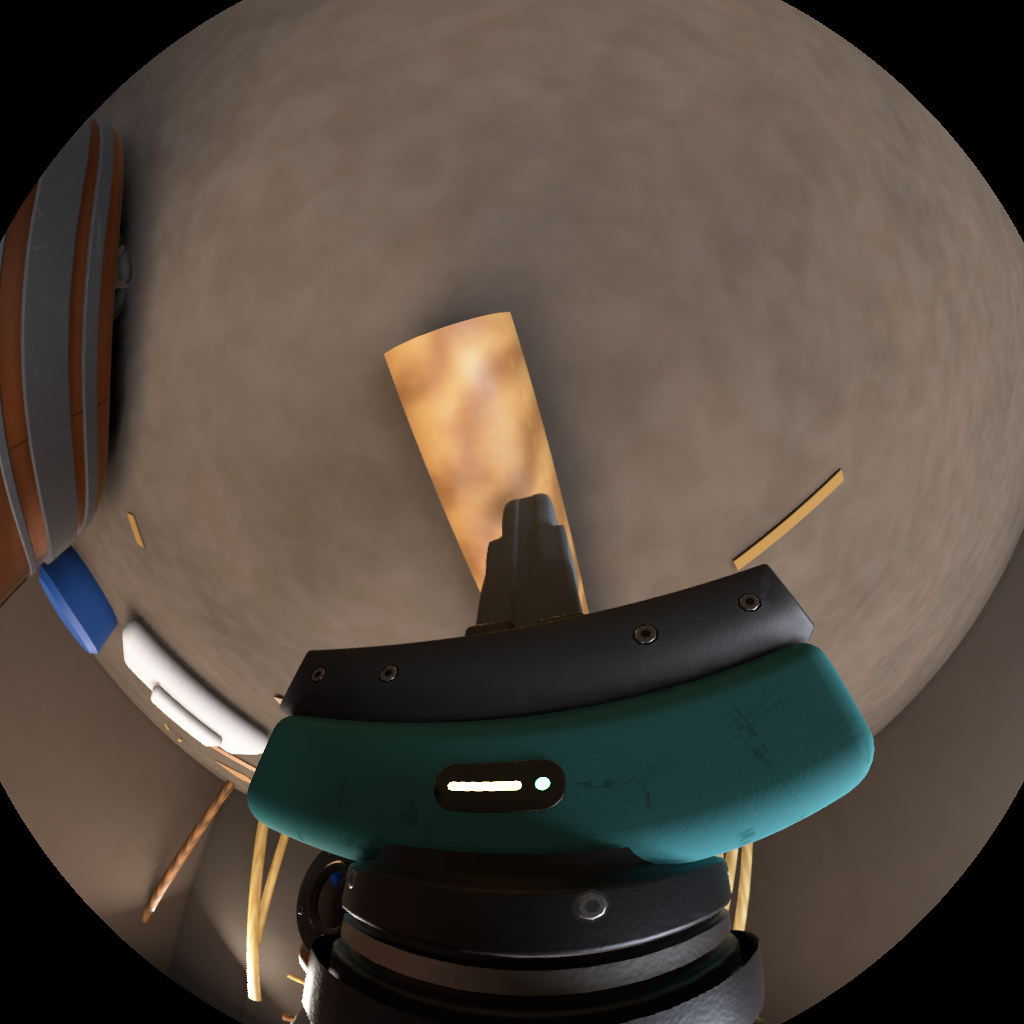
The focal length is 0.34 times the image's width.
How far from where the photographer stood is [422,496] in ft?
0.81

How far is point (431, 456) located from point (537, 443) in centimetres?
5.3

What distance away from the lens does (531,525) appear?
0.412ft

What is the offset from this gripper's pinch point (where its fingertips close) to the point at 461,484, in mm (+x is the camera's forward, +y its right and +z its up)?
(16, -33, 15)

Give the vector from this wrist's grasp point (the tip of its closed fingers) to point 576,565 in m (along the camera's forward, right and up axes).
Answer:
(0.066, 0.033, -0.032)

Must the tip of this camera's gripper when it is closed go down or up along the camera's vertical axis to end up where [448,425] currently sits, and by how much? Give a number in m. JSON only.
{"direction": "up", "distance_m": 0.041}

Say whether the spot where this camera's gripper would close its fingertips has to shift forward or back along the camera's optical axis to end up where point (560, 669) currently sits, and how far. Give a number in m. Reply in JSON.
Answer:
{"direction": "back", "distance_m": 0.098}

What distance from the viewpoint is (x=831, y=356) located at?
17.4cm

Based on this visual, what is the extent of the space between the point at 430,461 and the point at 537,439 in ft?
0.18

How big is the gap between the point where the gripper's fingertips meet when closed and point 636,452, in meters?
0.11

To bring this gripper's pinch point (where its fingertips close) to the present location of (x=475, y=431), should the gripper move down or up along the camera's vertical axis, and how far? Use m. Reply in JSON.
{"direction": "up", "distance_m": 0.038}

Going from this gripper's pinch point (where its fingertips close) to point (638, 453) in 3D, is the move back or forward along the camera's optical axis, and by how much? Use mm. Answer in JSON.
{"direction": "forward", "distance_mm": 74}

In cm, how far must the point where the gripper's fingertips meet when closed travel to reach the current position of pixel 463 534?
5.1

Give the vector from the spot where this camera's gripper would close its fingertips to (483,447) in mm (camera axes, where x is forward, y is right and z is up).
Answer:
(5, -22, 31)

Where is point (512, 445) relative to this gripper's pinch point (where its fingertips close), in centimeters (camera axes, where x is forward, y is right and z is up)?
(0.9, -0.8, 3.3)

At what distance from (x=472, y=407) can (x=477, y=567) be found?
3.66 inches

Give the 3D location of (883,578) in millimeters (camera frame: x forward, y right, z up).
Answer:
(280, 518, -93)

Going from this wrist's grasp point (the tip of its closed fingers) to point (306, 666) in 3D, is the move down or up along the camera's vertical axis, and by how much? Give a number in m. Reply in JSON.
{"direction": "down", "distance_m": 0.036}

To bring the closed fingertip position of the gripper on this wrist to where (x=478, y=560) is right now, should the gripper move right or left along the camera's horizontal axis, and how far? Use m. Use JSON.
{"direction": "left", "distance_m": 0.027}

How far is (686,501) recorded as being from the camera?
0.793ft
